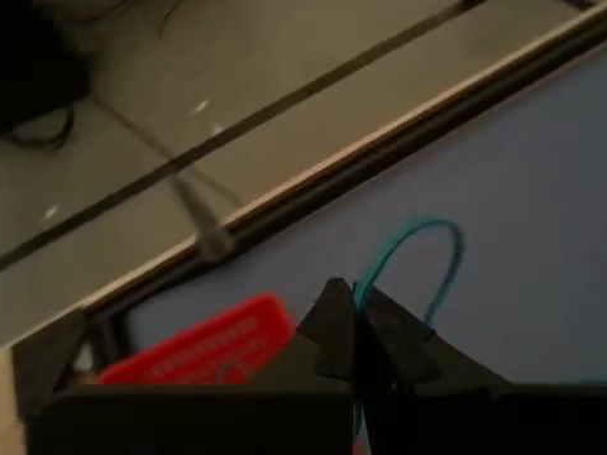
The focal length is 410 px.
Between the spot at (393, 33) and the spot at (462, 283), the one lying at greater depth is the spot at (393, 33).
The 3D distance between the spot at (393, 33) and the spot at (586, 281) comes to one hundred sixty-nine centimetres.
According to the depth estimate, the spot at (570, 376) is twenty-four centimetres from the camera.
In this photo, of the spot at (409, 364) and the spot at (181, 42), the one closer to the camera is the spot at (409, 364).
